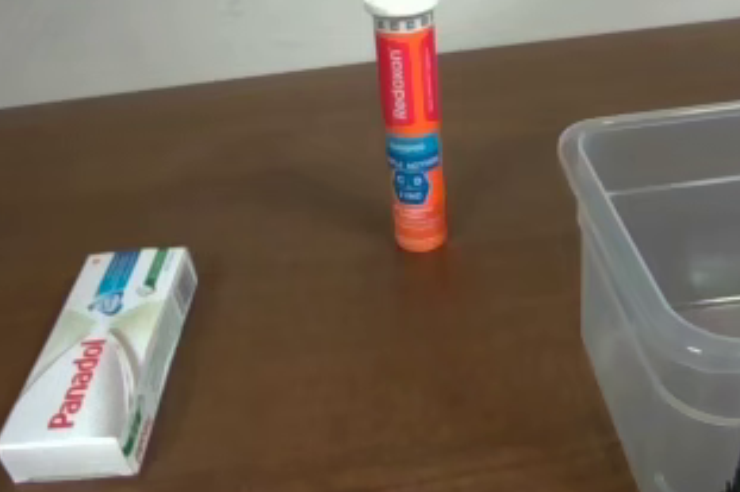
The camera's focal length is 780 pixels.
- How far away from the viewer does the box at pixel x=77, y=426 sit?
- Around 29 cm.
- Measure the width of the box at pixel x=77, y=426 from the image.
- About 6 cm, judging by the image.
